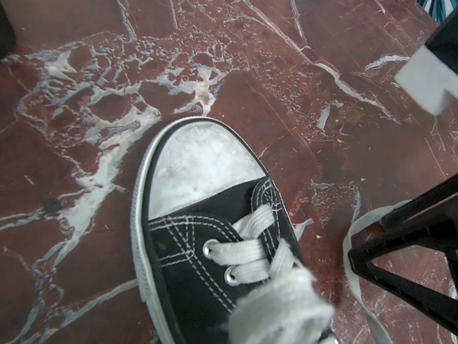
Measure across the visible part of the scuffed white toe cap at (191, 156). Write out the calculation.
Physical size ~ 4.3 cm
Edge pixels: (180, 127), (207, 197)
Size in the image = sqrt((207 - 180)**2 + (197 - 127)**2) = 75 px
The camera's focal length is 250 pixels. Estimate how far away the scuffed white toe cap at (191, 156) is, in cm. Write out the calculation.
Depth = focal length * physical size / size in the image = 250 * 4.3 / 75 = 14.3 cm
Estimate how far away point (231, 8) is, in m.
0.265
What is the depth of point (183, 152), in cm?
14.0
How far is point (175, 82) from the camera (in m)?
0.206
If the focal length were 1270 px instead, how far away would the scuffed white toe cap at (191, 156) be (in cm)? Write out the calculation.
Depth = focal length * physical size / size in the image = 1270 * 4.3 / 75 = 72.8 cm
